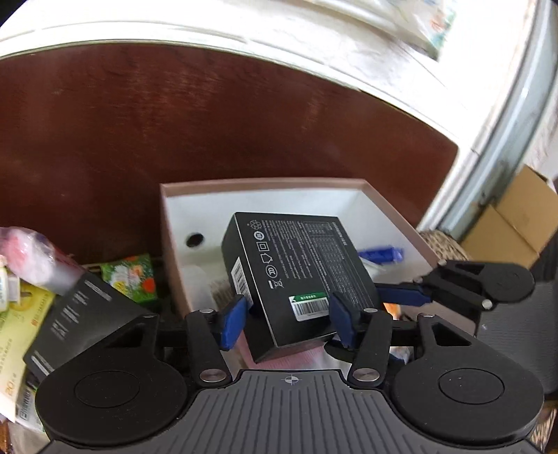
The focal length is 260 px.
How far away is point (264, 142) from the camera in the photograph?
24.6cm

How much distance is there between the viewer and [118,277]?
0.23 m

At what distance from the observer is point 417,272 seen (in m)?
0.29

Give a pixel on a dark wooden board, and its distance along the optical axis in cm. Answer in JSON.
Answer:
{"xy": [209, 122], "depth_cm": 20.6}

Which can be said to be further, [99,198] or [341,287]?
[99,198]

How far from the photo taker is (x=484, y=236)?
101.4cm

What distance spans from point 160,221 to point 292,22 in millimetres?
238

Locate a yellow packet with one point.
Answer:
[21, 321]

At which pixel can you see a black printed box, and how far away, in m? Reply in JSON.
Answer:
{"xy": [300, 279], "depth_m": 0.160}

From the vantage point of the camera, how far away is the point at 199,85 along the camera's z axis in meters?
0.18

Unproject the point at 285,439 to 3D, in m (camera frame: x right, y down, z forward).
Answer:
(-0.001, 0.039, 0.040)

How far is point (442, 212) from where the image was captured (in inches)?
28.76

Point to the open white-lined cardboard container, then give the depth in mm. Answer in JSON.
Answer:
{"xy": [265, 185], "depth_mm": 267}

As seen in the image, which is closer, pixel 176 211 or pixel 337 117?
pixel 176 211

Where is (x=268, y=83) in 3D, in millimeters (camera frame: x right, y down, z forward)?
(-19, -139, 206)

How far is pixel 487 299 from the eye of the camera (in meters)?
0.14

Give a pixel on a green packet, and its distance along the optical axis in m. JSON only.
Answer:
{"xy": [131, 278], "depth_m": 0.236}

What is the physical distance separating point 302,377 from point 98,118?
0.22 m

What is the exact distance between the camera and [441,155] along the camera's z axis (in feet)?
1.41

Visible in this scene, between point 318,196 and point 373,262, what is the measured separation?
10.5cm

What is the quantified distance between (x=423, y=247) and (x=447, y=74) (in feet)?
1.12
